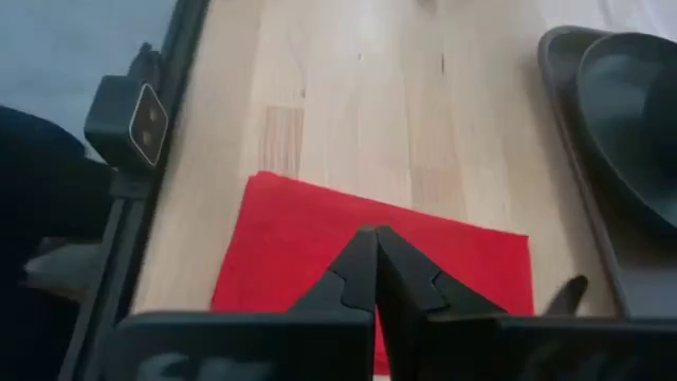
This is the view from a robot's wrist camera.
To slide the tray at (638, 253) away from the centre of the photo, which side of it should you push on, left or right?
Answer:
Left
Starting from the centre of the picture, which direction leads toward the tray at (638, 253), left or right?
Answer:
Right
